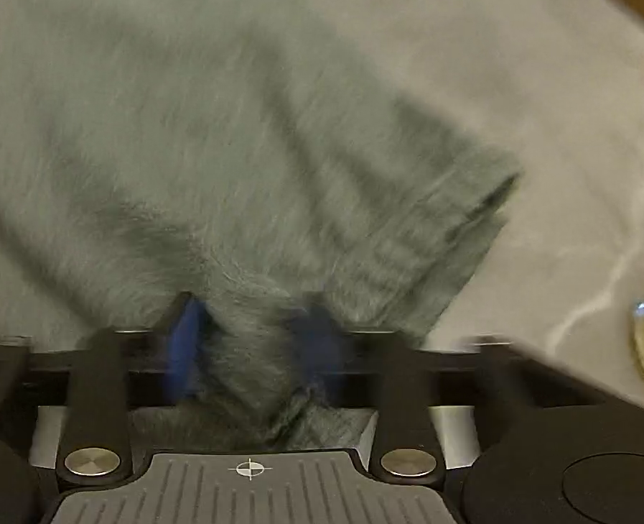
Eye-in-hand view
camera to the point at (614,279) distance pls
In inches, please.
Approx. 11.4 in
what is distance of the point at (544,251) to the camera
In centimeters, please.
Approx. 27.9 cm
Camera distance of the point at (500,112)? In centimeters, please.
Approx. 32.2 cm
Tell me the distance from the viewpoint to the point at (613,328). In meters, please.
Approx. 0.271 m
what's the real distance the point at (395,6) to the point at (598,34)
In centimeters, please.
Approx. 23.5 cm
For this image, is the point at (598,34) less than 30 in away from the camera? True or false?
True
